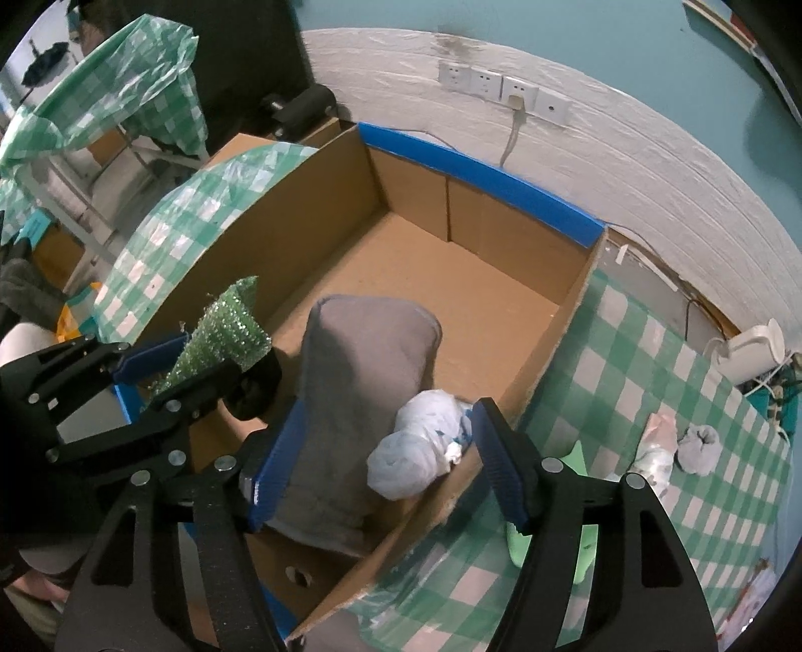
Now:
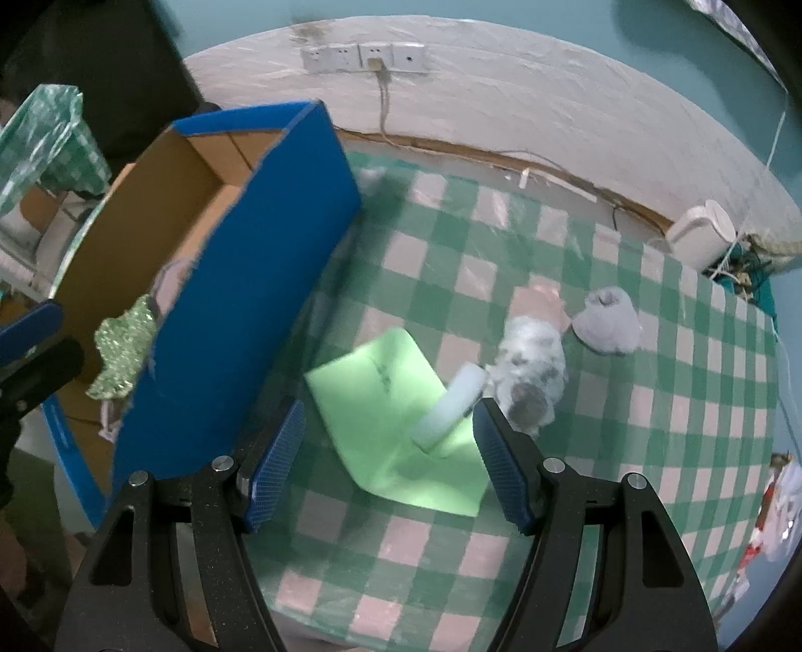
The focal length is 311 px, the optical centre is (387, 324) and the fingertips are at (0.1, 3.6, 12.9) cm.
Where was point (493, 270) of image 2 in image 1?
[641, 395]
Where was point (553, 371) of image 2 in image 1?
[665, 490]
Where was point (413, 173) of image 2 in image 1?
[604, 287]
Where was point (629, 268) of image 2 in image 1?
[718, 405]
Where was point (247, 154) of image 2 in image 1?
[453, 204]
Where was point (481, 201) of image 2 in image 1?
[647, 330]
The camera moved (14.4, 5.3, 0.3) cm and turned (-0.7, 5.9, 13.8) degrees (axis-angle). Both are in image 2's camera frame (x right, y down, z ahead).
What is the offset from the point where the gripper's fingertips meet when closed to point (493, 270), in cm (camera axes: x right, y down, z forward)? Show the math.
Same point in image 1: (641, 395)
Lens distortion: too large to triangulate
Depth ≈ 24.0 cm
Right of the camera ≈ 8.7 cm
Down from the camera ≈ -4.4 cm
From the fingertips = (right, down, depth) - fingertips = (8.7, -4.4, 24.0) - (0.1, 3.6, 12.9) = (8.6, -8.0, 11.1) cm
Between the fingers? no
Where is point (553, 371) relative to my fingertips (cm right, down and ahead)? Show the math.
Same point in image 1: (665, 490)
Lens distortion: too large to triangulate
Depth ≈ 17.7 cm
Right of the camera ≈ 10.6 cm
Down from the camera ≈ 3.0 cm
From the fingertips = (right, down, depth) - fingertips = (10.6, 3.0, 17.7) - (0.1, 3.6, 12.9) = (10.5, -0.6, 4.8) cm
Between the fingers? no
